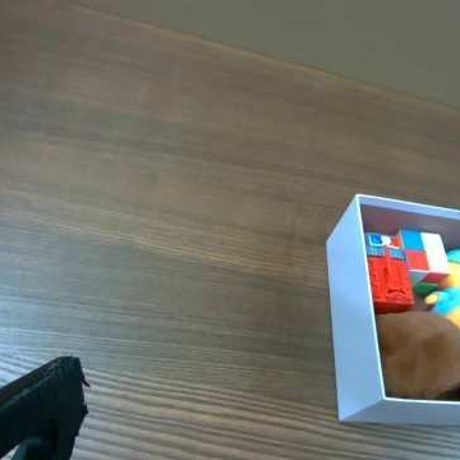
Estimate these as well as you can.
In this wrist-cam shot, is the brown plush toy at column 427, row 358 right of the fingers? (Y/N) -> Y
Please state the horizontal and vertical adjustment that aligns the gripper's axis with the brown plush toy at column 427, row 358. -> 115 mm to the right, 165 mm down.
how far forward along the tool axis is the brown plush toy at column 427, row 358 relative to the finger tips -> Approximately 182 mm.
